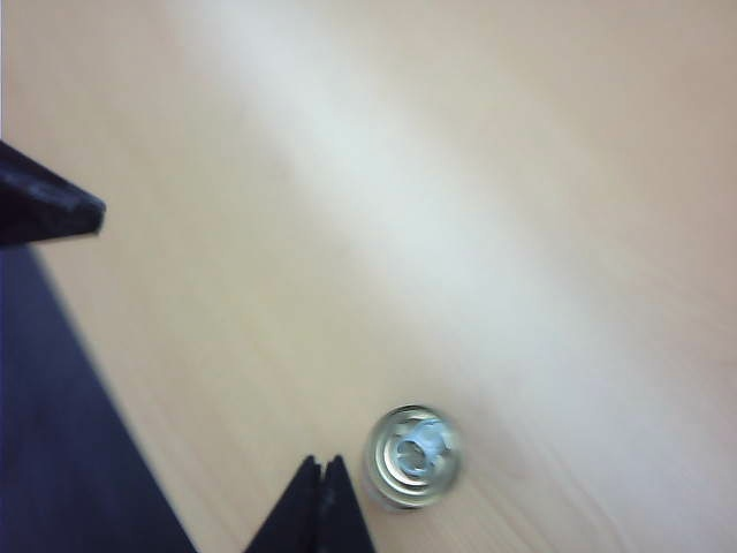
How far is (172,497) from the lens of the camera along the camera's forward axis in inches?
13.34

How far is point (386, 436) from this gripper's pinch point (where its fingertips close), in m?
0.238

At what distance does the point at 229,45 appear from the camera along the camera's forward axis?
0.512 m

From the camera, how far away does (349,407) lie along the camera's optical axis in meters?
0.373

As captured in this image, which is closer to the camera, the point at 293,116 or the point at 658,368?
the point at 658,368

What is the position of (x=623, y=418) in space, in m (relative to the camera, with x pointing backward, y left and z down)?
(-0.384, -0.181, 0.105)

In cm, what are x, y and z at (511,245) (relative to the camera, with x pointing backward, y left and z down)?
(-44.0, -11.5, -2.4)

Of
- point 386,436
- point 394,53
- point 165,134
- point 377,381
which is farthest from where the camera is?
point 394,53

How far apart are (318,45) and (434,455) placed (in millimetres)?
404

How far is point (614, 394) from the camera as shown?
39.2cm

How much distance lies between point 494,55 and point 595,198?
0.603ft

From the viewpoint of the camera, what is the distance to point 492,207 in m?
0.455

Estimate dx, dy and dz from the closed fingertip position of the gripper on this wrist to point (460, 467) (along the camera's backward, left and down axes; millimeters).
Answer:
(-265, -67, 95)

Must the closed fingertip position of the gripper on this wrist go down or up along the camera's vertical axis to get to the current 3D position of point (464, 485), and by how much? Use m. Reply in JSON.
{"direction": "down", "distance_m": 0.105}

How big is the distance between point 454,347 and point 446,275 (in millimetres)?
60

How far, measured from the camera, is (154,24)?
51.6 cm

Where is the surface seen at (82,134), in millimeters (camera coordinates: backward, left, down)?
(-455, 253, -122)

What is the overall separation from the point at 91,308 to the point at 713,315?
48.6 centimetres

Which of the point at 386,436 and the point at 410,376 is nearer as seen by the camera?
the point at 386,436

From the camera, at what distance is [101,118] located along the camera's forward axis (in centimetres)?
46.4

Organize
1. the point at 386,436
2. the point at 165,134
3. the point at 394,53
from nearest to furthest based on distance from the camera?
the point at 386,436 < the point at 165,134 < the point at 394,53

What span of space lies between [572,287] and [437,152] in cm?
16.7

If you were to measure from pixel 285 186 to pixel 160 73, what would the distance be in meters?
0.171

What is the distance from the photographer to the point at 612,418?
0.383 meters

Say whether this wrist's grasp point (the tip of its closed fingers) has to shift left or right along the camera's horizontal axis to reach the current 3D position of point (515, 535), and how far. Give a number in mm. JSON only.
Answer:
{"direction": "right", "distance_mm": 101}

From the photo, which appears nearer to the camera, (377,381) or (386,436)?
(386,436)

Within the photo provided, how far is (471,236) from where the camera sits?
0.441m
